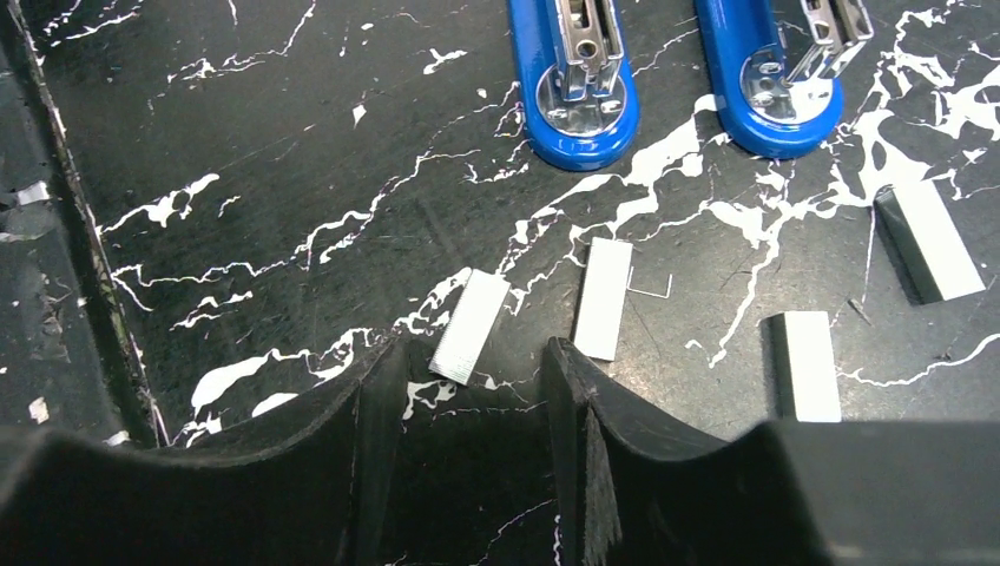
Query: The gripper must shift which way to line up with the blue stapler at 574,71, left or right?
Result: Right
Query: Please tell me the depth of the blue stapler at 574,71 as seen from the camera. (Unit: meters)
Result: ~0.140m
